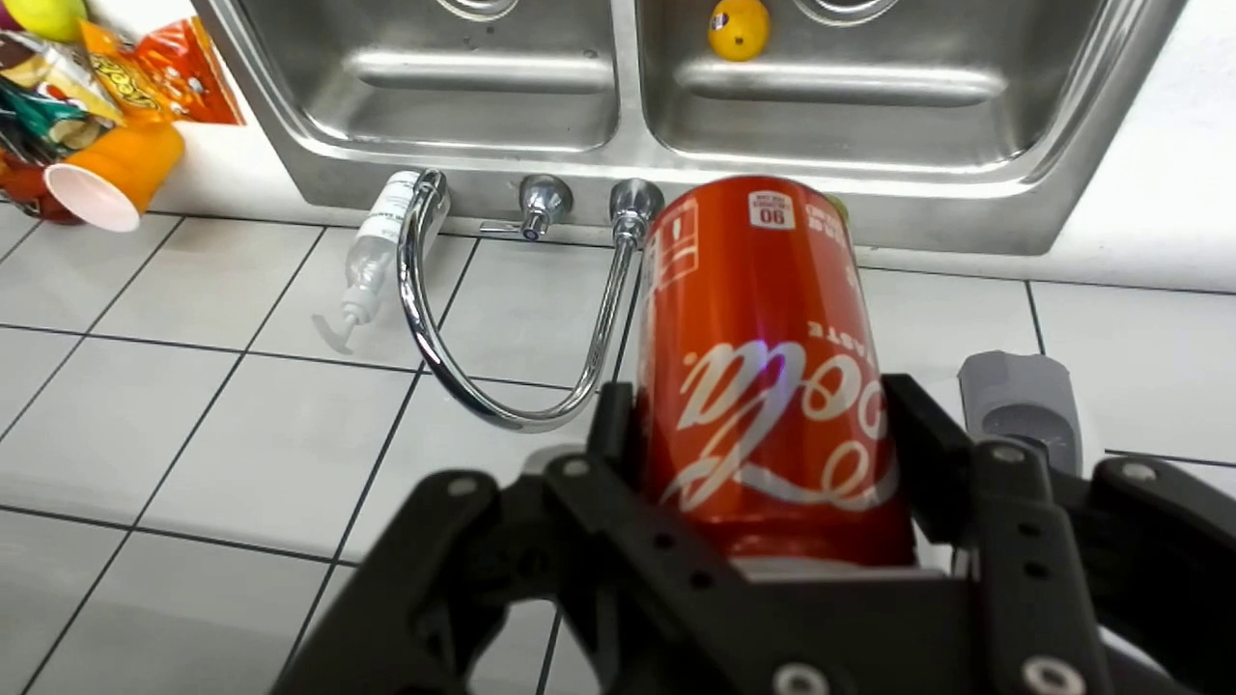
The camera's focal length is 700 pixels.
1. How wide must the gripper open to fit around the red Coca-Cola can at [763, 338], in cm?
5.1 cm
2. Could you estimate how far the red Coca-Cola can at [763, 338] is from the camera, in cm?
14.1 cm
